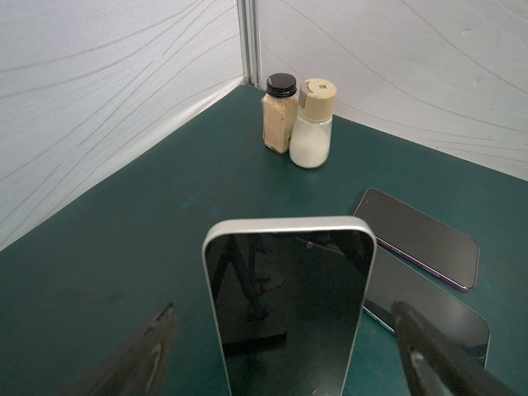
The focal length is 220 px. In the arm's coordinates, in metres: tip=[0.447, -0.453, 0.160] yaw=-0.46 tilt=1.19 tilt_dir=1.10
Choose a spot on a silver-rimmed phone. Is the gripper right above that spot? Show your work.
Silver-rimmed phone: at (289, 291)
Going straight down, the gripper lands at: (280, 328)
Offset right in the image ≈ 0.004 m
Offset up in the image ≈ 0.010 m
Image right, in the arm's axes = (cos(yaw), sin(yaw)) = (cos(-0.46), sin(-0.46)) = (0.896, -0.444)
Image up, in the arm's axes = (-sin(yaw), cos(yaw)) = (0.444, 0.896)
Move = offset right · image right + offset up · image up = 0.004 · (0.896, -0.444) + 0.010 · (0.444, 0.896) = (0.008, 0.007) m
New position = tip + move = (0.447, -0.453) + (0.008, 0.007) = (0.455, -0.446) m
Distance to move = √(0.008² + 0.007²) = 0.011 m
Lined up (within 0.02 m)? 0.011 < 0.02, so yes
